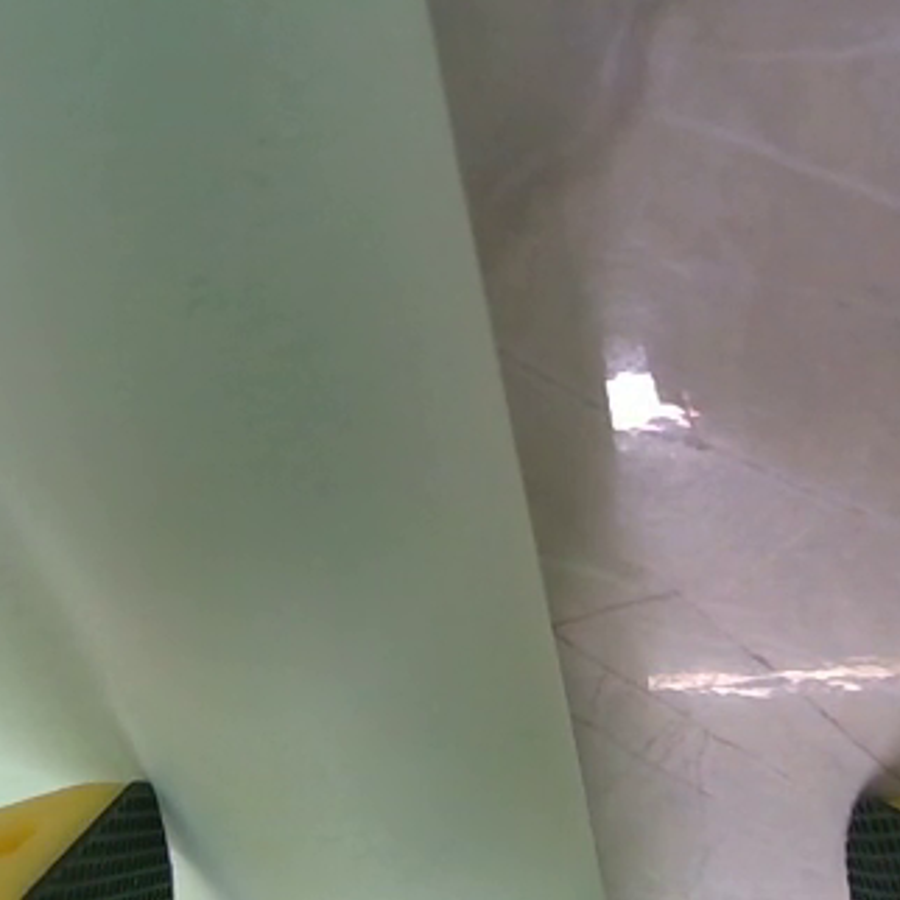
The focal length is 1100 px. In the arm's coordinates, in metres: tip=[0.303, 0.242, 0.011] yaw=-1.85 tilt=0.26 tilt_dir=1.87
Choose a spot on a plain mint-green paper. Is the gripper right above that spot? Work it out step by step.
Plain mint-green paper: pixel (62, 401)
Where the gripper would land: (518, 834)
Error right in the picture ≈ -0.031 m
Error up in the picture ≈ 0.041 m
Picture right, in the arm's axes = (cos(yaw), sin(yaw)) = (cos(-1.85), sin(-1.85)) = (-0.276, -0.961)
Picture up, in the arm's axes = (-sin(yaw), cos(yaw)) = (0.961, -0.276)
Move = error right * picture right + error up * picture up = -0.031 * (-0.276, -0.961) + 0.041 * (0.961, -0.276) = (0.048, 0.018) m
New position = tip + move = (0.303, 0.242) + (0.048, 0.018) = (0.351, 0.260) m
Distance to move = sqrt(0.048^2 + 0.018^2) = 0.051 m
Lined up (within 0.02 m)? 0.051 >= 0.02, so no
